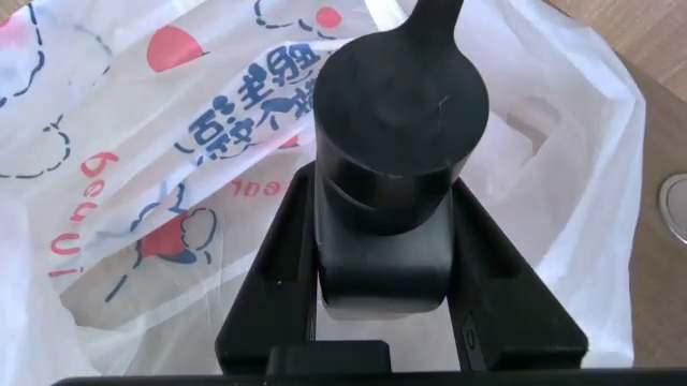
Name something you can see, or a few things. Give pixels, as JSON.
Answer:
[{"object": "can", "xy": [399, 128]}, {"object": "bag", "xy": [161, 161]}]

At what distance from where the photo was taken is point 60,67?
0.144 meters

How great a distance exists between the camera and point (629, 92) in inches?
5.82

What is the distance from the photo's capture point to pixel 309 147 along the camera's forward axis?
9.05 inches

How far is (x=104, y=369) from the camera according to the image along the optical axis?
18.9 cm

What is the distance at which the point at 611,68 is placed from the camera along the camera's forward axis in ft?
0.490

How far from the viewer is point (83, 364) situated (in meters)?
0.172
